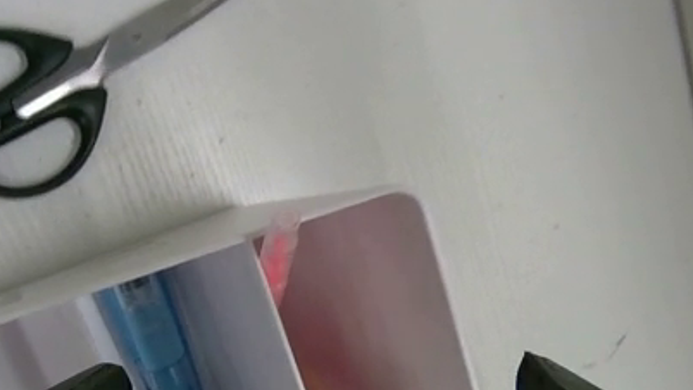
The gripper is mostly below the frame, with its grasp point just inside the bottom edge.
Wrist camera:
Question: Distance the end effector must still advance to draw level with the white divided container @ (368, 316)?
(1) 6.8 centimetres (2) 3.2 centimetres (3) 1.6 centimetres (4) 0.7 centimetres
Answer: 1

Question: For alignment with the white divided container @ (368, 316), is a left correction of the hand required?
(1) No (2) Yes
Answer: 1

